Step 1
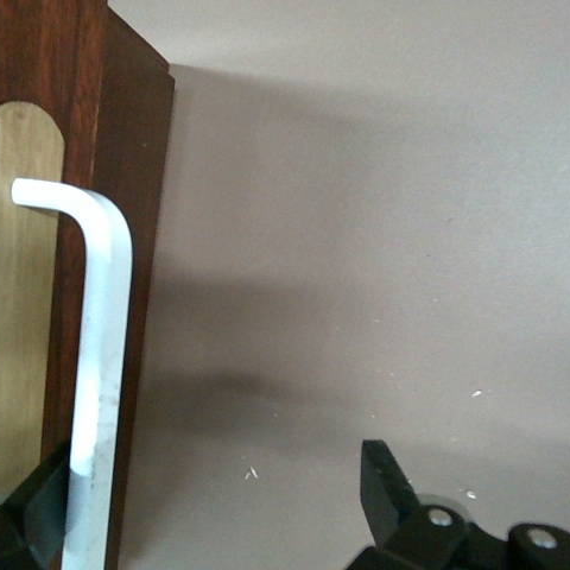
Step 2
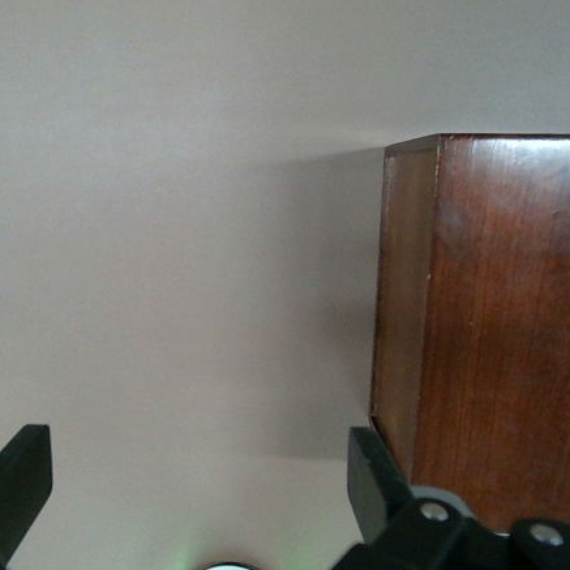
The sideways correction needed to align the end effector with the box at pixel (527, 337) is 25.2 cm to the right.
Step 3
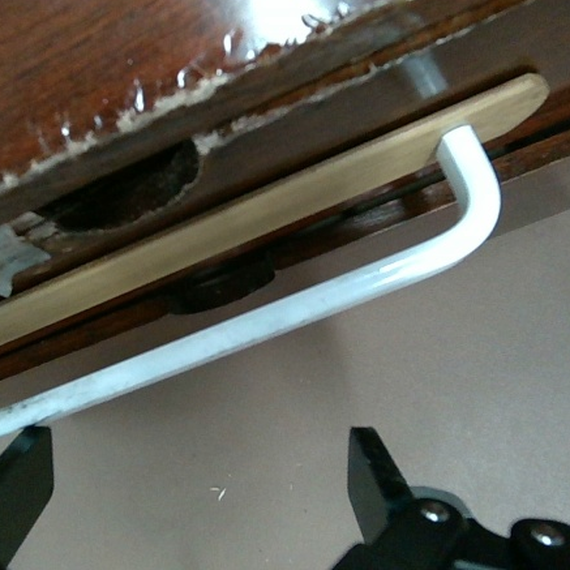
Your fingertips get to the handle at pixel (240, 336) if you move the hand 1.3 cm to the right, 4.8 cm up and 3.9 cm back.
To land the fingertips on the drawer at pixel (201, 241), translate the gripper 0.3 cm to the right, 7.0 cm up and 2.7 cm back.
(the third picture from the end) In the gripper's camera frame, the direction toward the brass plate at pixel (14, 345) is up.
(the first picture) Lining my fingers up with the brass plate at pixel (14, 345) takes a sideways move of 7.2 cm to the left.
